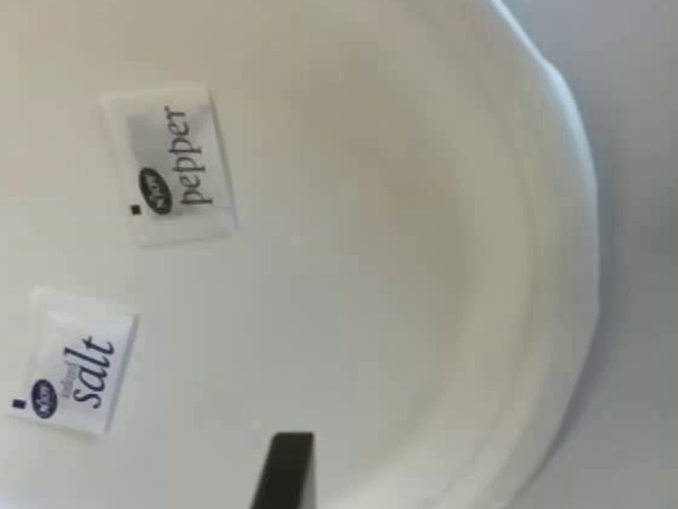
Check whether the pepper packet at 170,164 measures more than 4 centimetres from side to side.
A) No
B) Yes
A)
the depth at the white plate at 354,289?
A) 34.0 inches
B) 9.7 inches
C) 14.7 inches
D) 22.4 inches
B)
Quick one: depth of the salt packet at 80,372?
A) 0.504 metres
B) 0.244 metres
B)
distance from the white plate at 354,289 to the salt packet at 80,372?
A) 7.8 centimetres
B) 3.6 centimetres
A)
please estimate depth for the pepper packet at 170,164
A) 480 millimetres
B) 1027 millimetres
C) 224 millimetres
C)
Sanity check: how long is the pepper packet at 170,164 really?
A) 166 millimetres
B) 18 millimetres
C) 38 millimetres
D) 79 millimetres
C)
